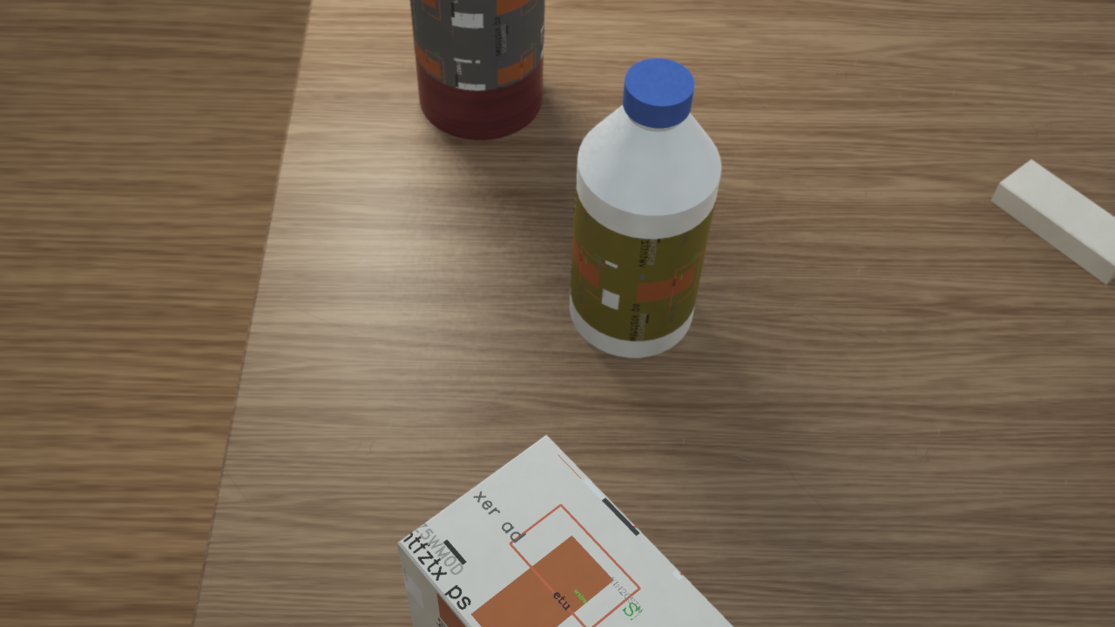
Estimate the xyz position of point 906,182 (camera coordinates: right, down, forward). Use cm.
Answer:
(20.5, -7.7, 69.5)

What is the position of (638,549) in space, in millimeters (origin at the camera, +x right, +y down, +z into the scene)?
(25, 73, 365)

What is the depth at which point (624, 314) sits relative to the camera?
0.59 meters

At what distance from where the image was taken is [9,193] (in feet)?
5.11

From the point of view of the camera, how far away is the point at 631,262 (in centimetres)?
55.3

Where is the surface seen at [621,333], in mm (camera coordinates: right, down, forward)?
(32, 10, 599)

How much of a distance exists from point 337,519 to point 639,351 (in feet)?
0.57

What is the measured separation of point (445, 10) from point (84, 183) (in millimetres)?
1096

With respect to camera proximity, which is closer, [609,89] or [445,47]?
[445,47]

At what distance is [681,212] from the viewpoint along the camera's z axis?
0.53 meters

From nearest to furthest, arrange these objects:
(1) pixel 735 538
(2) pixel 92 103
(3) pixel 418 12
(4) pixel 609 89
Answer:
(1) pixel 735 538 → (3) pixel 418 12 → (4) pixel 609 89 → (2) pixel 92 103

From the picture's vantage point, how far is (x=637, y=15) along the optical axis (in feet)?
2.56

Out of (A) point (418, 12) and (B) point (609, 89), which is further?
(B) point (609, 89)

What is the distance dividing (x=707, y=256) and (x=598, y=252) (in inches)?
4.62

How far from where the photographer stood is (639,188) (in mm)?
522

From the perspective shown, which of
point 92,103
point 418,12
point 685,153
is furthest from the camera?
point 92,103

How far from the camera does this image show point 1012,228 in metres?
0.68

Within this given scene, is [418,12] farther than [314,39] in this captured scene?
No

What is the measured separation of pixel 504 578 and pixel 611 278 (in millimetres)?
235

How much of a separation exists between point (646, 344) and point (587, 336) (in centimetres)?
3.2

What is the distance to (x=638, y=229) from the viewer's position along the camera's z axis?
53.4 cm

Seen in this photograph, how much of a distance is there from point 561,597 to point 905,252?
38.3cm

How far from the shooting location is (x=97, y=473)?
1.31 metres
